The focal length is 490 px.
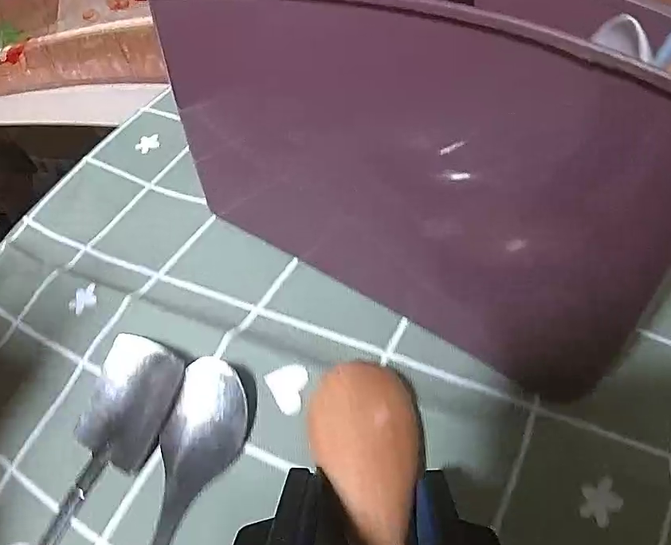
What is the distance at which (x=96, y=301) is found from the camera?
18.2cm

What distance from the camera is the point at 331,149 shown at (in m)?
0.140

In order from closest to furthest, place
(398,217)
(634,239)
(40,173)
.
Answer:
1. (634,239)
2. (398,217)
3. (40,173)

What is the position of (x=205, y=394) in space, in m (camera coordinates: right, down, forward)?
(-0.040, 0.036, 0.143)

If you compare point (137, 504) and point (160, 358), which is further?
point (160, 358)

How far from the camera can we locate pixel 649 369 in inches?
5.58

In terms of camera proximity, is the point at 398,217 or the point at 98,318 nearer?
the point at 398,217

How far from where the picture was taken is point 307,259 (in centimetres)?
18.4

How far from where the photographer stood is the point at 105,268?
0.644ft

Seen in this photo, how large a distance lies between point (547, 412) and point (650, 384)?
42mm

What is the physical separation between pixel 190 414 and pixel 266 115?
95 millimetres

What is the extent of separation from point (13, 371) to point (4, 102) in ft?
1.375

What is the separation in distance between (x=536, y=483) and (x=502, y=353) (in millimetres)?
40

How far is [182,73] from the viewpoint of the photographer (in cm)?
16.1

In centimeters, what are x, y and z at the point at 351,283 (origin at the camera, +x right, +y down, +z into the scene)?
(0.6, 0.4, 17.3)

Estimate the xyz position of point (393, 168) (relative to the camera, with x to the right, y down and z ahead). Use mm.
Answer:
(15, -28, 126)

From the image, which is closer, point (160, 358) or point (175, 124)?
point (160, 358)

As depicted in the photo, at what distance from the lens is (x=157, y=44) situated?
32.6 cm

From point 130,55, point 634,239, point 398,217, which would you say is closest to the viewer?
point 634,239

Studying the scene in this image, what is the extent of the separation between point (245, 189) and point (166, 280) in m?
0.048

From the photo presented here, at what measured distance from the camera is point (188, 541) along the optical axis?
0.378 ft

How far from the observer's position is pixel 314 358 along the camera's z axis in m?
0.154

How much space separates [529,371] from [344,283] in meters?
0.072
